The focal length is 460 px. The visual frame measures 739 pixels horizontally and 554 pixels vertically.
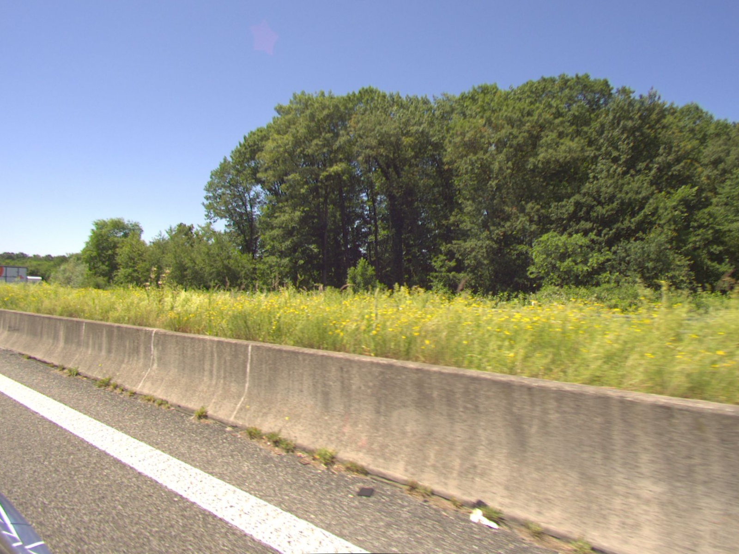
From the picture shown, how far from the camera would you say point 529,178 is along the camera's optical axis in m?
43.3

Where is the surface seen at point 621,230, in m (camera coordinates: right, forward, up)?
(19.59, 36.13, 3.50)

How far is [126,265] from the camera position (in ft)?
203

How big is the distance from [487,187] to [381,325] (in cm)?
4746

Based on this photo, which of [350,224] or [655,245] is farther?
[350,224]

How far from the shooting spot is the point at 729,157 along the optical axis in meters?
47.4

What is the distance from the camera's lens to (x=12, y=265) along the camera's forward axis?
35730 millimetres

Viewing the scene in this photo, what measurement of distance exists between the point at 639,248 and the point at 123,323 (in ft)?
113

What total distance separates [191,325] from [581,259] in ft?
108

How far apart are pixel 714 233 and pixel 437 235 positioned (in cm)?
2609

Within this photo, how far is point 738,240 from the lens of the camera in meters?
44.4

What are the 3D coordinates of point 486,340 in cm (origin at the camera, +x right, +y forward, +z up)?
(92, 366, -48)

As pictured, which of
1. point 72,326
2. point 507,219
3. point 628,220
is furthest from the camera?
point 507,219

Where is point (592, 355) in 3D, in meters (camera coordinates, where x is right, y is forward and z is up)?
(1.60, 3.35, -0.55)

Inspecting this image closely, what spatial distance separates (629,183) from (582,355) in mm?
38938

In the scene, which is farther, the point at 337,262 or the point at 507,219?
the point at 337,262

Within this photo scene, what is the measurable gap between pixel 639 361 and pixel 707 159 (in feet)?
191

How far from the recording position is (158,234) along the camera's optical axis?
199 feet

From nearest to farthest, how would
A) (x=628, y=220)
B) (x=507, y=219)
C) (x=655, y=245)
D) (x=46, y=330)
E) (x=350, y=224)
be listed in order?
(x=46, y=330) < (x=655, y=245) < (x=628, y=220) < (x=507, y=219) < (x=350, y=224)

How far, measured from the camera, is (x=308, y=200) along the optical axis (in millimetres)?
57225

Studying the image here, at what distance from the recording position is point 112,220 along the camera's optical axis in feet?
241

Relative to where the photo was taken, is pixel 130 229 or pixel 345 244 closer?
pixel 345 244

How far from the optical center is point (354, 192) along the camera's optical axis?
56.6m
